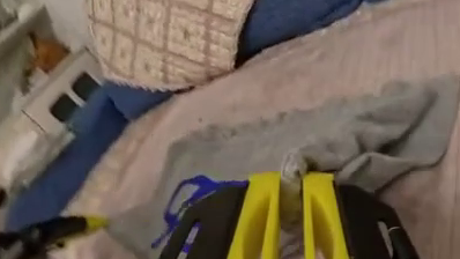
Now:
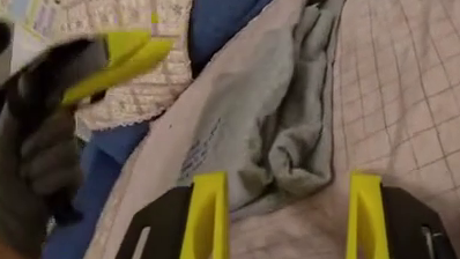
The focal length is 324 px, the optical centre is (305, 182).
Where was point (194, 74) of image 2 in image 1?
[237, 64]
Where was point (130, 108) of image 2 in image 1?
[155, 73]
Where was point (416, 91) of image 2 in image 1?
out of view
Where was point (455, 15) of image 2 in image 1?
out of view
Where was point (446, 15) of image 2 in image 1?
out of view
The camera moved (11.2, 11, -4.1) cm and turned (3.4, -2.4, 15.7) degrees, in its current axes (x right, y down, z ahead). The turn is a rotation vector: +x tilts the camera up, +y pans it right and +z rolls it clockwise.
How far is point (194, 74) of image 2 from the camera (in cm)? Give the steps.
Same point in image 1: (237, 64)
Lens distortion: too large to triangulate
Depth by eye ≈ 95.4 cm
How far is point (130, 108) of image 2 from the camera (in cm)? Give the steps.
Same point in image 1: (155, 73)
Lens distortion: too large to triangulate
Depth by eye ≈ 105.8 cm
